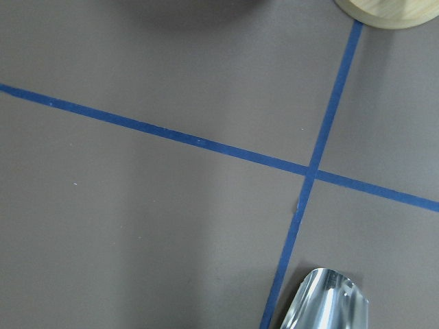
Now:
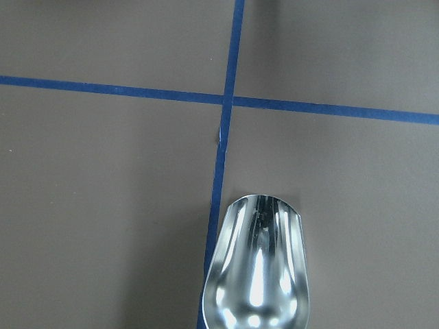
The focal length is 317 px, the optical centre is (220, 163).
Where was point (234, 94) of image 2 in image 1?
[319, 168]
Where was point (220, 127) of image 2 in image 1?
[299, 198]
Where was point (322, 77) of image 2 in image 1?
[408, 166]
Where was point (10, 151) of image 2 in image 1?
[75, 184]
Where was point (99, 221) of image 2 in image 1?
[162, 269]
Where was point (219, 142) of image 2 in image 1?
[295, 212]
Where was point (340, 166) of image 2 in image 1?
[408, 254]
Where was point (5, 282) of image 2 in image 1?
[55, 313]
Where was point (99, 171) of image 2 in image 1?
[169, 220]
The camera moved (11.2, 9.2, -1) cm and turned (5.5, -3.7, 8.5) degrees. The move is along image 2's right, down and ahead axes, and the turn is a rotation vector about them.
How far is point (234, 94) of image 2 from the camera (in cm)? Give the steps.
Match in image 1: (319, 168)
Lens distortion: small
With the camera's turn undone = (319, 168) rotated by (-5.5, 3.7, -8.5) degrees = (344, 182)
Parallax in x = 344 - 234 = 110 px
Pixels from centre = 344 - 220 = 124 px
Depth = (focal length * move right - pixels from centre * move ahead) / parallax = (317 * 11.2 - 124 * (-1)) / 110 = (3550.4 - (-124)) / 110 = 3674.4 / 110 = 33.4 cm
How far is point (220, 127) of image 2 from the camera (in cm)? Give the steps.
Match in image 1: (299, 198)
Lens distortion: small
With the camera's turn undone = (299, 198) rotated by (-5.5, 3.7, -8.5) degrees = (329, 216)
Parallax in x = 329 - 220 = 109 px
Pixels from centre = 329 - 220 = 109 px
Depth = (focal length * move right - pixels from centre * move ahead) / parallax = (317 * 11.2 - 109 * (-1)) / 109 = (3550.4 - (-109)) / 109 = 3659.4 / 109 = 33.6 cm
